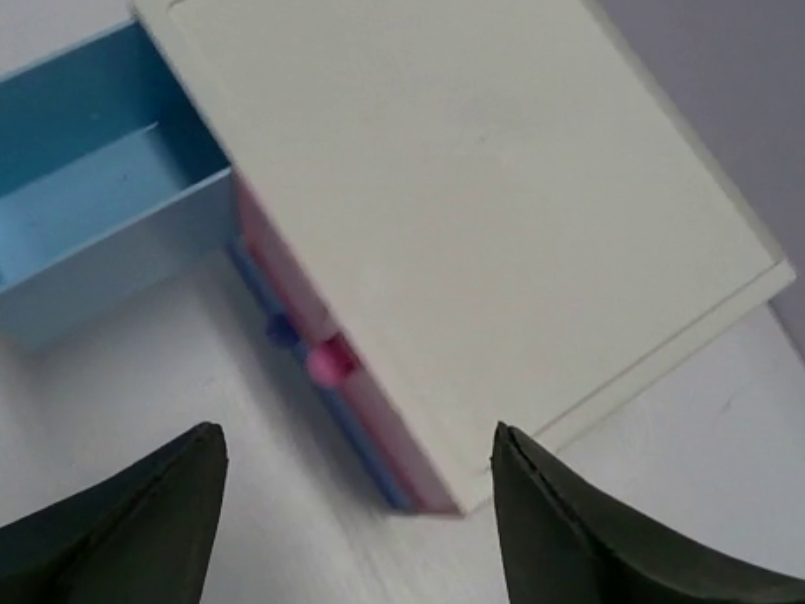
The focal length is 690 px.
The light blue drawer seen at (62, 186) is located 23.8 centimetres from the end effector's fingertips.
